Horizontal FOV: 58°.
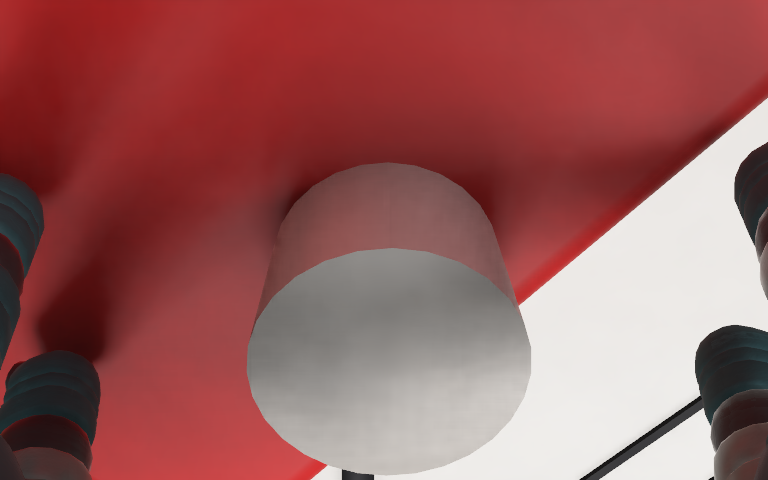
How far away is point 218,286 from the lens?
0.453 feet

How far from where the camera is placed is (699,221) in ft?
0.78

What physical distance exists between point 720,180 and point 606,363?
0.08 metres

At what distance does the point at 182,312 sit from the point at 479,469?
0.613 ft

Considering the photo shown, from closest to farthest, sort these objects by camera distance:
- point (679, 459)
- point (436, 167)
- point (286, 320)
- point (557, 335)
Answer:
point (286, 320) → point (436, 167) → point (557, 335) → point (679, 459)

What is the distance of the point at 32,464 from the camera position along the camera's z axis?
10.7cm

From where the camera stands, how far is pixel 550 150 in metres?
0.12

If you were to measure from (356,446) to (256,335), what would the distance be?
25mm

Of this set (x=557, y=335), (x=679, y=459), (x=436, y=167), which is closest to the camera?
(x=436, y=167)

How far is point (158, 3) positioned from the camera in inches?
4.44

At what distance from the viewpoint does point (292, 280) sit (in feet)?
0.33

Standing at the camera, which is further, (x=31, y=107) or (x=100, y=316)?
(x=100, y=316)

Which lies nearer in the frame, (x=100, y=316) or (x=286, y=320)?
(x=286, y=320)

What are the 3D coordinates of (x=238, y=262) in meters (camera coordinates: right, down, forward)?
(-0.028, 0.004, 0.136)

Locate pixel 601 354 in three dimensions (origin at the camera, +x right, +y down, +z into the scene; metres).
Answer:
(0.081, 0.043, 0.262)

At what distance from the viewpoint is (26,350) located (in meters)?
0.14

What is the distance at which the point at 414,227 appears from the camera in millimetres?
104

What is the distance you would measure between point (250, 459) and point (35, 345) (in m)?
0.05

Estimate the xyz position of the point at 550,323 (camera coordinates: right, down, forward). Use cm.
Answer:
(6.1, 3.0, 25.5)

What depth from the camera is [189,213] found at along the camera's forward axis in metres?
0.13

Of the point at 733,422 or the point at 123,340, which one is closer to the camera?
the point at 733,422

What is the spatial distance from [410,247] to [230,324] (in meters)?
0.06

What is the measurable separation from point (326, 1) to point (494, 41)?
2.8 cm
